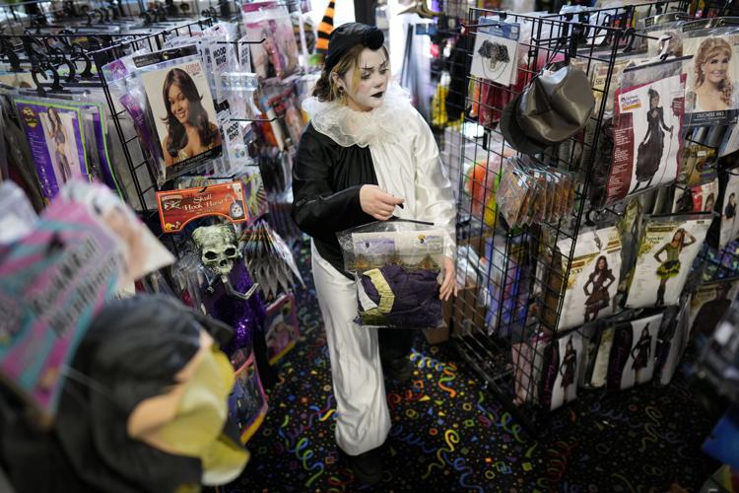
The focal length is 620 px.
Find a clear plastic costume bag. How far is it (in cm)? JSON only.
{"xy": [396, 272], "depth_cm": 169.1}
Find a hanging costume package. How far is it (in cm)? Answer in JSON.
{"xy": [646, 129], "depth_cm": 168.7}
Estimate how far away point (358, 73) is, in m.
1.74
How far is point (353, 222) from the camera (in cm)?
172.9
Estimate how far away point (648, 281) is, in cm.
208.7
